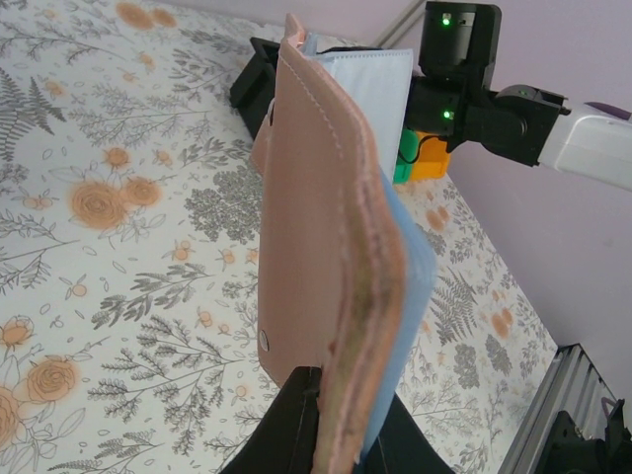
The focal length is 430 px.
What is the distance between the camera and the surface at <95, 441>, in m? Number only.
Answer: 0.282
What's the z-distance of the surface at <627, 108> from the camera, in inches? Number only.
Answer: 26.6
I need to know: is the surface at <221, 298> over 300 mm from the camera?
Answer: Yes.
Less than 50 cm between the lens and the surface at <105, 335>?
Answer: Yes.
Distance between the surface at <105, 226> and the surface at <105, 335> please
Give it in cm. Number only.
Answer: 9.2
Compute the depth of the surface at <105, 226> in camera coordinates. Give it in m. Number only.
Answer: 0.356
